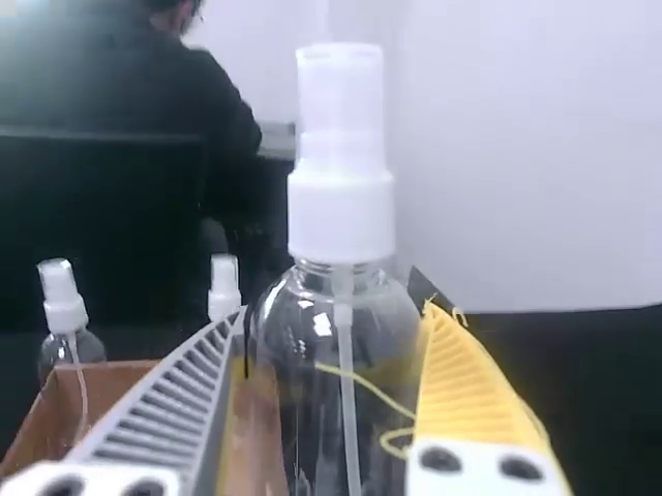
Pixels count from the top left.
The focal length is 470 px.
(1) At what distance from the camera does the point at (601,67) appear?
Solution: about 0.818 m
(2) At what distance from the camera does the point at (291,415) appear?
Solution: about 0.111 m
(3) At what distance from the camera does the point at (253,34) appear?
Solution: about 1.377 m
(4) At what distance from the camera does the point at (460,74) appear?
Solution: about 1.161 m
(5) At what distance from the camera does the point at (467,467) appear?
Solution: about 0.073 m
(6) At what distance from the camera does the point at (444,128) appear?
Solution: about 1.244 m
